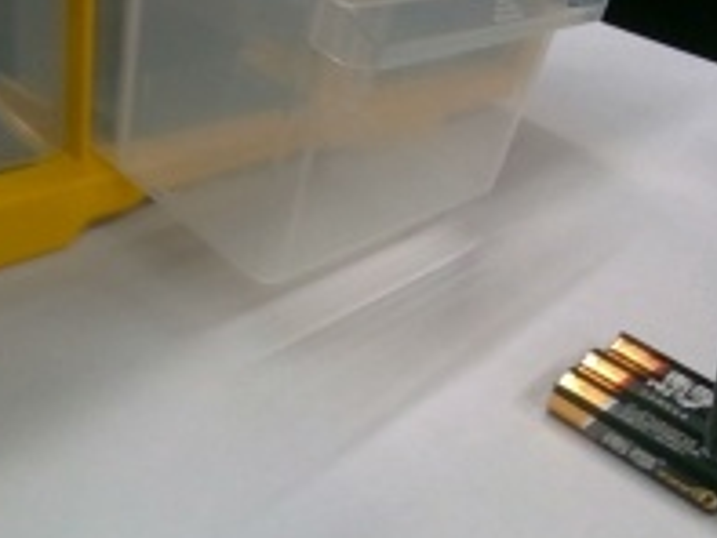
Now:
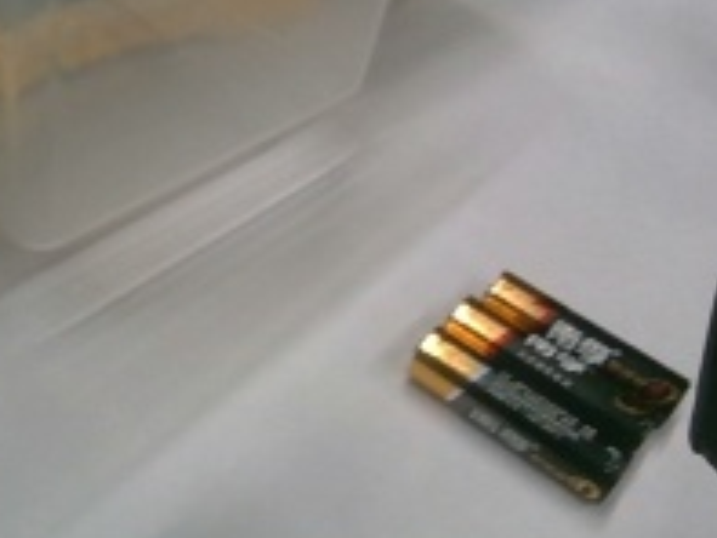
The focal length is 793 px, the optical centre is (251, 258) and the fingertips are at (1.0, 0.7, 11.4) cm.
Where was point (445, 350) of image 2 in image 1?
[580, 385]
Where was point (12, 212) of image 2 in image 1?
[245, 254]
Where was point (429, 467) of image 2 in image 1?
[568, 478]
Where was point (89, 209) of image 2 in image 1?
[304, 254]
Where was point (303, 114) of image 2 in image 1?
[446, 205]
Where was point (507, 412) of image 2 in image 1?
[636, 435]
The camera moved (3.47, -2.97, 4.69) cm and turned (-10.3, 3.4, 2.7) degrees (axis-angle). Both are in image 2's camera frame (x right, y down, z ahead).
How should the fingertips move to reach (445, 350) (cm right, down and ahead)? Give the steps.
Match in image 1: (580, 385)
Lens distortion: small
With the camera's turn undone = (580, 385) rotated by (10.3, -3.4, -2.7) degrees = (525, 226)
Parallax in y = 226 − 350 = -124 px
Pixels from centre = 226 − 258 = -32 px
Depth = (focal length × move down − pixels from centre × move ahead) ÷ parallax = (793 × (-2.97) − (-32) × 4.69) ÷ (-124) = (-2355.21 − (-150.08)) ÷ (-124) = -2205.13 ÷ (-124) = 17.8 cm
Right of the camera = (x − centre x) × depth ÷ focal length = (445 − 251) × 17.8 ÷ 793 = 4.4 cm
Down from the camera = (y − centre y) × depth ÷ focal length = (350 − 258) × 17.8 ÷ 793 = 2.1 cm
From the fingertips = (right, down, depth) − fingertips = (4.4, 2.1, 17.8) − (1.0, 0.7, 11.4) = (3.4, 1.4, 6.4) cm
Between the fingers? no
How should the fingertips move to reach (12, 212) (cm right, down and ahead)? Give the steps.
Match in image 1: (245, 254)
Lens distortion: small
With the camera's turn undone = (245, 254) rotated by (10.3, -3.4, -2.7) degrees = (194, 111)
Parallax in x = 194 − 12 = 182 px
Pixels from centre = 194 − 251 = -57 px
Depth = (focal length × move right − pixels from centre × move ahead) ÷ parallax = (793 × 3.47 − (-57) × 4.69) ÷ 182 = (2751.71 − (-267.33)) ÷ 182 = 3019.04 ÷ 182 = 16.6 cm
Right of the camera = (x − centre x) × depth ÷ focal length = (12 − 251) × 16.6 ÷ 793 = -5.0 cm
Down from the camera = (y − centre y) × depth ÷ focal length = (212 − 258) × 16.6 ÷ 793 = -1.0 cm
From the fingertips = (right, down, depth) − fingertips = (-5.0, -1.0, 16.6) − (1.0, 0.7, 11.4) = (-6.0, -1.7, 5.2) cm
Between the fingers? no
